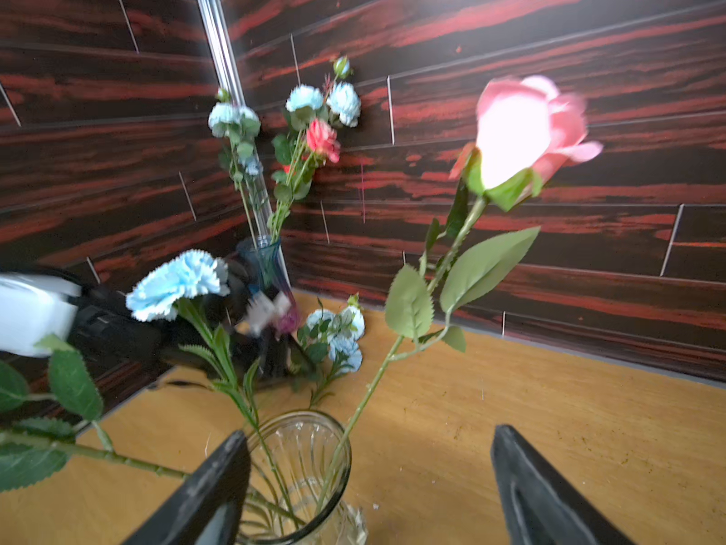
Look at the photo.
How far does the camera sit from pixel x=218, y=100? No need to be exact. Answer in a sentence. Its depth is about 79 cm.
Pixel x=14, y=207 or pixel x=286, y=419, which one's closer? Answer in a sentence. That's pixel x=286, y=419.
distance camera pixel x=76, y=528
No need to be exact. Tell me briefly. Roughly 43 cm.
Is pixel x=277, y=196 less than 27 cm away from where the picture was taken? Reply YES or NO. NO
How far do you reckon pixel x=218, y=100 is from pixel x=14, y=207? No need to be exact. Tell me briefly. Just about 47 cm.
Checking: how far is pixel x=292, y=186 from my camera right now? No need to be exact. Tell me briefly. 65 cm from the camera.
